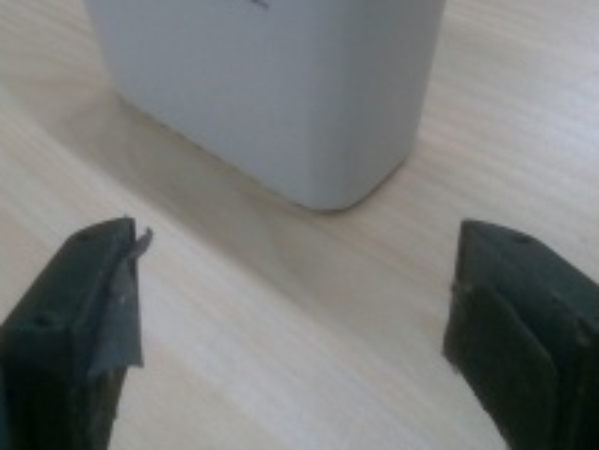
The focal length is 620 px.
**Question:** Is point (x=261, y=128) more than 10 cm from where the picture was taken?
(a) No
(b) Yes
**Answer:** b

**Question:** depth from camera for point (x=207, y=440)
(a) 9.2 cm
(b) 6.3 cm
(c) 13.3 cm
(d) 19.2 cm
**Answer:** d

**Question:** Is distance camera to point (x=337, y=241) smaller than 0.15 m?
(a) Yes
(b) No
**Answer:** b

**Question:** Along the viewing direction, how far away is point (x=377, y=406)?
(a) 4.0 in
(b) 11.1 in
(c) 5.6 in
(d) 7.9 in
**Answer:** d

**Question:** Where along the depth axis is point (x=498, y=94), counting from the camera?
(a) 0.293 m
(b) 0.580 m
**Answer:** a

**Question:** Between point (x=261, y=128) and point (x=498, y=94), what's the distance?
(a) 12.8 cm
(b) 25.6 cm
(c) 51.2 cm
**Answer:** a

